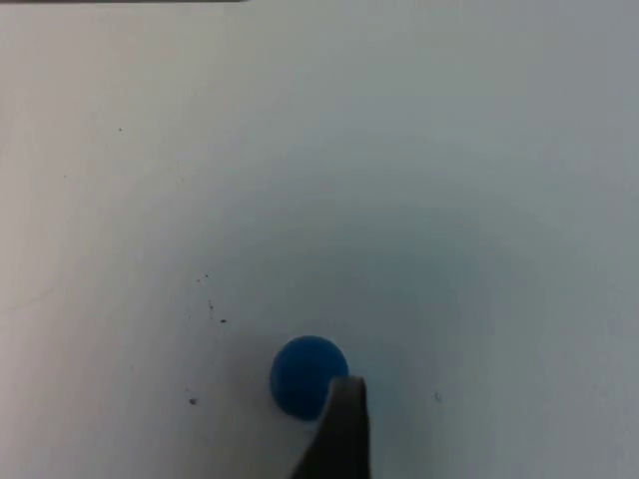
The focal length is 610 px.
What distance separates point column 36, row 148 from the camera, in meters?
0.423 m.
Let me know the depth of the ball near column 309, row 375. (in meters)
0.319 m.
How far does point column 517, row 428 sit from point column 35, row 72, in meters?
0.408 m.
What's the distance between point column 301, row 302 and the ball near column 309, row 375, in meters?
0.064 m.
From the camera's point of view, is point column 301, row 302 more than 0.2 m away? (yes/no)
Yes.
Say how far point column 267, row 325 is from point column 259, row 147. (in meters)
0.130 m.
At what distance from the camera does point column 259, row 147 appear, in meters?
0.420 m.
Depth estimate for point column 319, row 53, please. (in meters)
0.454 m.
